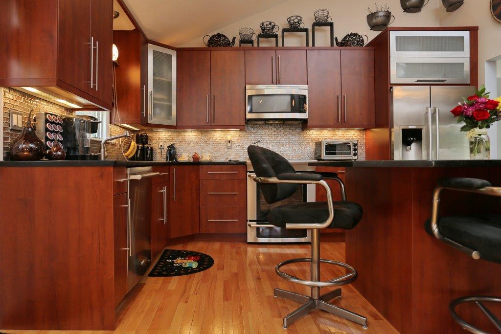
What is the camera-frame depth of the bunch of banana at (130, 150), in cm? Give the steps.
Opposite edges: (135, 142), (125, 158)
Actual size across the line of sight ≈ 19.0 cm
Size in the image = √((135 − 125)² + (158 − 142)²) = 19 px
Focal length ≈ 310 px
Depth = focal length × actual size / size in the image = 310 × 19.0 / 19 = 310.0 cm
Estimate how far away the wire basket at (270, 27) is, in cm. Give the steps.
Opposite edges: (259, 27), (279, 27)
Actual size across the line of sight ≈ 25.8 cm
Size in the image = 279 − 259 = 20 px
Depth = focal length × actual size / size in the image = 310 × 25.8 / 20 = 399.9 cm
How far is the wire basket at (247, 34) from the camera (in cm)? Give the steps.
Opposite edges: (238, 33), (254, 33)
Actual size across the line of sight ≈ 20.7 cm
Size in the image = 254 − 238 = 16 px
Depth = focal length × actual size / size in the image = 310 × 20.7 / 16 = 401.1 cm
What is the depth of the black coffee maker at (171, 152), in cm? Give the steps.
Opposite edges: (172, 143), (172, 161)
Actual size across the line of sight ≈ 24.5 cm
Size in the image = 161 − 143 = 18 px
Depth = focal length × actual size / size in the image = 310 × 24.5 / 18 = 421.9 cm
